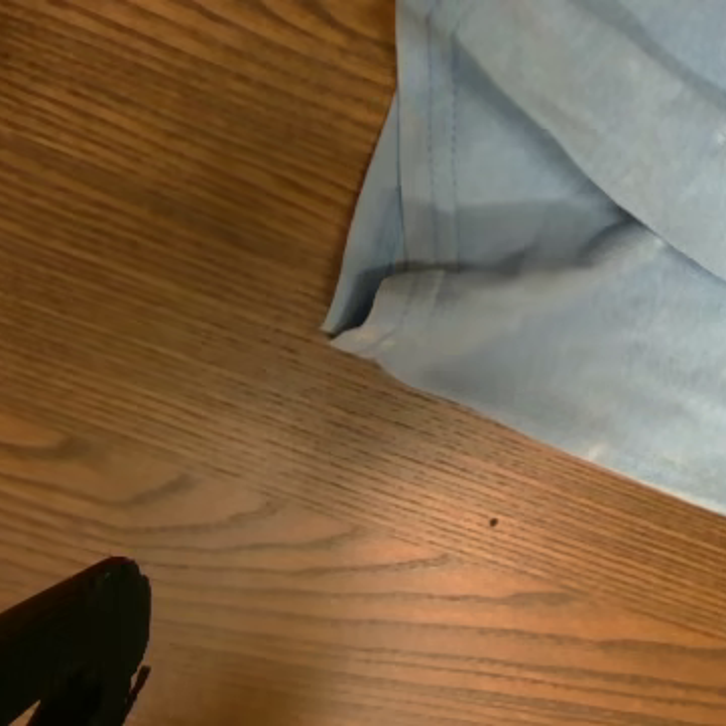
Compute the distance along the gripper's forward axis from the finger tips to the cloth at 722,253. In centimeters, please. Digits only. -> 11.1
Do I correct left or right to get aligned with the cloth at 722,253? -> right
